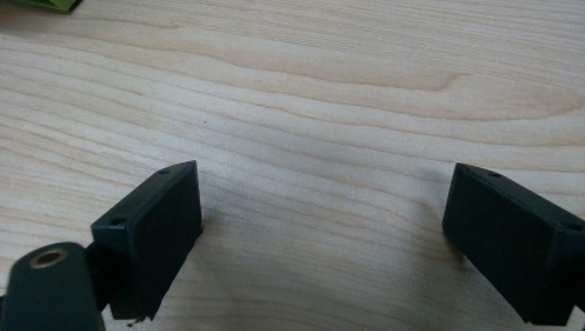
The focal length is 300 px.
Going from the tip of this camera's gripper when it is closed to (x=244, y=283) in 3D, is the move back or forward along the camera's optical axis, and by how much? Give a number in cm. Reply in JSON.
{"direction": "back", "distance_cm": 2.1}

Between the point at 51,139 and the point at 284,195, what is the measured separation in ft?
0.309

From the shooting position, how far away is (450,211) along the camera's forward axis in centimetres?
9.0

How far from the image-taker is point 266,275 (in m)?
0.093

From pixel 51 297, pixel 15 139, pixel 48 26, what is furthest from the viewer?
pixel 48 26

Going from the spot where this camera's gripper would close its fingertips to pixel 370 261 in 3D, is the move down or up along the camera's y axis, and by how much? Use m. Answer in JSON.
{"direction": "down", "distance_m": 0.024}

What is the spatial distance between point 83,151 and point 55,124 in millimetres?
19

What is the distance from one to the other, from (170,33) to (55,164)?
0.253ft

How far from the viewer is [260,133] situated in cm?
11.7

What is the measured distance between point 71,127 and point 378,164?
0.397 ft

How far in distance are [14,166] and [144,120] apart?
0.048m

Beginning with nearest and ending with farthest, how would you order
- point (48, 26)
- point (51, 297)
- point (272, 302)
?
point (51, 297)
point (272, 302)
point (48, 26)

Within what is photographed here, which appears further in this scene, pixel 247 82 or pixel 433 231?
pixel 247 82

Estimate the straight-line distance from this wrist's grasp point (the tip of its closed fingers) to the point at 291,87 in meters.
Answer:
0.043

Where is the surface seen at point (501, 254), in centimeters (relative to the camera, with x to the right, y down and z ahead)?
(4.9, 2.1, 6.9)

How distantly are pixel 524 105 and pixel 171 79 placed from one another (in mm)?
149

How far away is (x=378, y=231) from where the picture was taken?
9.9 cm

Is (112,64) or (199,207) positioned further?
(112,64)

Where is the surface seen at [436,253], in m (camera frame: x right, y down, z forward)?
(0.046, 0.028, 0.095)

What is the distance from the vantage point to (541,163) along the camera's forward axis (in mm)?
110

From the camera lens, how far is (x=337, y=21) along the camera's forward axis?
147 millimetres

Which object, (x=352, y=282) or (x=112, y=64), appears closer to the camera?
(x=352, y=282)

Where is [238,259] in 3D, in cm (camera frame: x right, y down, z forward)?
(-1.7, 3.0, 9.5)

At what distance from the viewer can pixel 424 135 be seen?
0.380 ft

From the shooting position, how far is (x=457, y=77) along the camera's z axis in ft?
0.424

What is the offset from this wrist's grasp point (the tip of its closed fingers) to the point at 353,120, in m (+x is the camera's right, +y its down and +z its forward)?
(0.016, -0.024, 0.007)

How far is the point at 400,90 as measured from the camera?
0.126m
